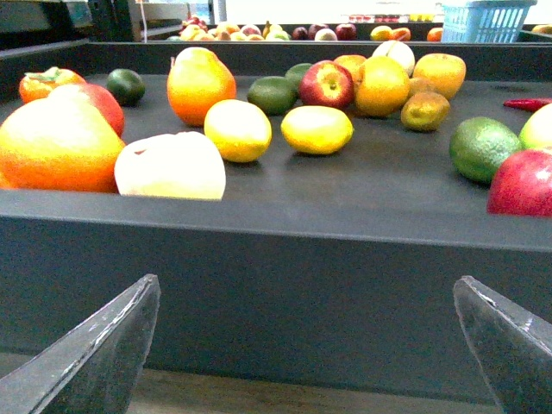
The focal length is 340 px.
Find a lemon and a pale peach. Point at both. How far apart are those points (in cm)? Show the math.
Lemon: at (237, 129), depth ≈ 35.1 cm
Pale peach: at (171, 166), depth ≈ 22.4 cm
Difference across the image ≈ 6.2 cm
Depth difference = 35.1 − 22.4 = 12.7 cm
Distance = √(difference across the image² + depth difference²) = √(6.2² + 12.7²) = 14.1 cm
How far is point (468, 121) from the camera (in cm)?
34.2
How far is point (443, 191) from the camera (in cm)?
31.9
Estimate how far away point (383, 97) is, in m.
0.491
